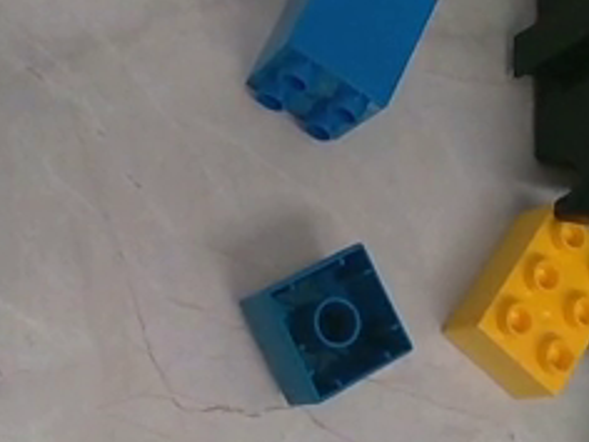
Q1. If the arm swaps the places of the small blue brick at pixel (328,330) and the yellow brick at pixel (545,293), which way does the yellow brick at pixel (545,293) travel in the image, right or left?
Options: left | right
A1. left

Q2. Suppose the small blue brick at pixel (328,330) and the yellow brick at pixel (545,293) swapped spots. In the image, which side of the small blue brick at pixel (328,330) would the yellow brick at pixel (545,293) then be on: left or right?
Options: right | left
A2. left

